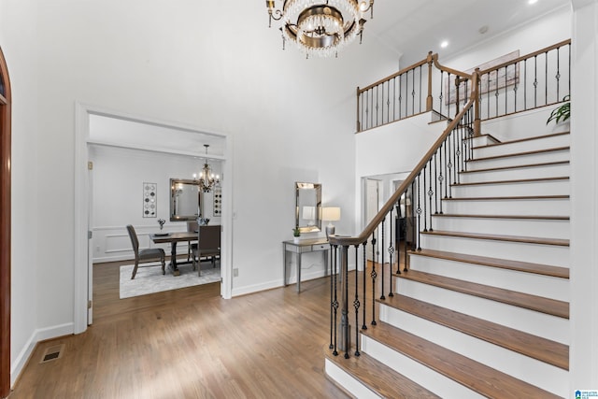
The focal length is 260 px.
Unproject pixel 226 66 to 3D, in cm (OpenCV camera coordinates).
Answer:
(-106, -193, 382)

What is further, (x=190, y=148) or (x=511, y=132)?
(x=190, y=148)

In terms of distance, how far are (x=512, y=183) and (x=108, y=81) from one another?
15.2 feet

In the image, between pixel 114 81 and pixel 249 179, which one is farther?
pixel 249 179

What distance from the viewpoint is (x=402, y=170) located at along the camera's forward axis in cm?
468

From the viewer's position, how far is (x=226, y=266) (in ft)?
12.4

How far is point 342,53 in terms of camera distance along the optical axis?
17.2 ft

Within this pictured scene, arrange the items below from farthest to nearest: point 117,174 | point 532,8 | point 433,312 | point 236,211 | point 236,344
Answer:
point 117,174 → point 532,8 → point 236,211 → point 236,344 → point 433,312

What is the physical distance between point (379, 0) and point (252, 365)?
19.3 ft

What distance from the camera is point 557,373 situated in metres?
1.39

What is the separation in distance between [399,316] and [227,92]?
140 inches

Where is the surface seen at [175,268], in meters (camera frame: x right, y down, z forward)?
(-2.49, 1.39, 5.26)

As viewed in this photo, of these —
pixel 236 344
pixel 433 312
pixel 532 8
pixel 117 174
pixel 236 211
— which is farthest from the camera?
pixel 117 174

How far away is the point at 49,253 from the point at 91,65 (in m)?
2.06

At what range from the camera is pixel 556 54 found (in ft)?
15.1

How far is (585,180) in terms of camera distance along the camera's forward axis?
3.44 ft

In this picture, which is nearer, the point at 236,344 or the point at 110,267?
the point at 236,344

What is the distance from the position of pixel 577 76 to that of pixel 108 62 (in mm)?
3992

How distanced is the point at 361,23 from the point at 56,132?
3261 millimetres

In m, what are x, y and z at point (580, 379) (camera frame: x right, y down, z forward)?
(1.15, 0.74, 1.07)

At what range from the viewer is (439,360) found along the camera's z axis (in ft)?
5.65

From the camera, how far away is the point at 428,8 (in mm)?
4961

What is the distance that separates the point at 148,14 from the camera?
324 centimetres
